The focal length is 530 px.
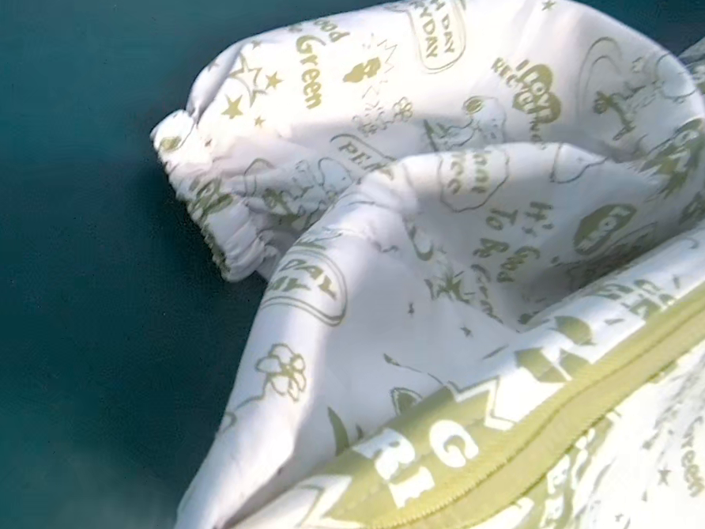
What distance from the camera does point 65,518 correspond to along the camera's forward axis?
19.4cm

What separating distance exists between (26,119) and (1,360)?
108 millimetres

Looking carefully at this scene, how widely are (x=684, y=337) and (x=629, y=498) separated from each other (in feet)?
0.239

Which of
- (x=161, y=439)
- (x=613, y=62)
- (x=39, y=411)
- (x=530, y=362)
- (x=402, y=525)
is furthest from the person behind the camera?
(x=613, y=62)

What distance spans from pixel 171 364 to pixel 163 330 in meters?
0.015

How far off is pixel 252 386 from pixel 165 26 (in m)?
0.232

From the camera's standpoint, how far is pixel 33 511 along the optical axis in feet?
0.614

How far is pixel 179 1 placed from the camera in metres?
0.290

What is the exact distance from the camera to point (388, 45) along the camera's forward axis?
279 millimetres

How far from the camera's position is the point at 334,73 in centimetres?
26.8

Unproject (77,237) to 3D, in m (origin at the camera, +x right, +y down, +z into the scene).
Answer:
(-0.126, -0.011, 0.222)

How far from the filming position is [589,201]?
9.83 inches

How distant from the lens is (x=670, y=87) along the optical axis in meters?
0.275

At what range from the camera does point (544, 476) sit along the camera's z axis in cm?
14.5

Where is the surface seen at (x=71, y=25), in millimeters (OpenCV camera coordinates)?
(-145, -117, 247)

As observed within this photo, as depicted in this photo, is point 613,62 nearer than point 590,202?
No

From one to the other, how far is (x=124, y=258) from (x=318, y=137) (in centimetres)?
11.0

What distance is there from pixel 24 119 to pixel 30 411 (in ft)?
0.420

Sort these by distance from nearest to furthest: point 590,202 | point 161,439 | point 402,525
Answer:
point 402,525 → point 161,439 → point 590,202

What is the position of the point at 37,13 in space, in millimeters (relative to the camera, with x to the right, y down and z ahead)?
(-159, -121, 238)

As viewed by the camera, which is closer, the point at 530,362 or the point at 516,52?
the point at 530,362

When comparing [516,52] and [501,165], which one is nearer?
[501,165]

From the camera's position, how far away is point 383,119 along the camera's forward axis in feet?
0.933
